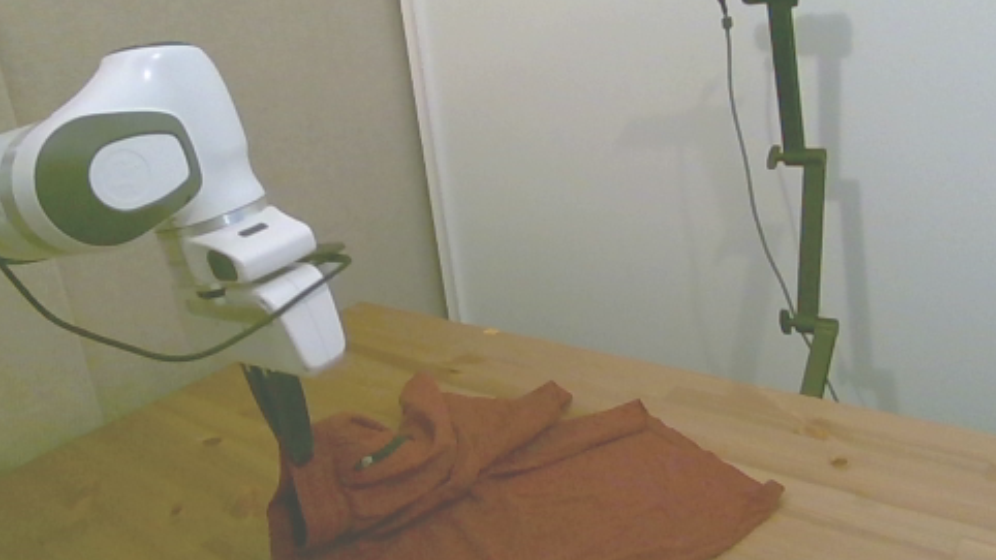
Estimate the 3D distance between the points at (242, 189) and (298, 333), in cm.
12.0
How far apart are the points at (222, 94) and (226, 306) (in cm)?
16.7
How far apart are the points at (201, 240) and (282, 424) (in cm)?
17.3
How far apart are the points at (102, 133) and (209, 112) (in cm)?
8.9
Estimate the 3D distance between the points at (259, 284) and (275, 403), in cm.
13.4
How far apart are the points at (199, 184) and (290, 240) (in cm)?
7.3
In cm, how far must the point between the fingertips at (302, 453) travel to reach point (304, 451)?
1.0
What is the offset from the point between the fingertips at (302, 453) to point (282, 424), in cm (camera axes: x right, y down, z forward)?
-1.2, -3.0, -2.2
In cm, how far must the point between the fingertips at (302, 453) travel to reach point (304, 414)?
3.9
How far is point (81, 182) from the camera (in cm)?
49.6
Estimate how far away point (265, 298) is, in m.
0.563
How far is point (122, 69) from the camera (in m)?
0.554
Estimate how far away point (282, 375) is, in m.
0.641
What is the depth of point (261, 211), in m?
0.612
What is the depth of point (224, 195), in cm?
59.1
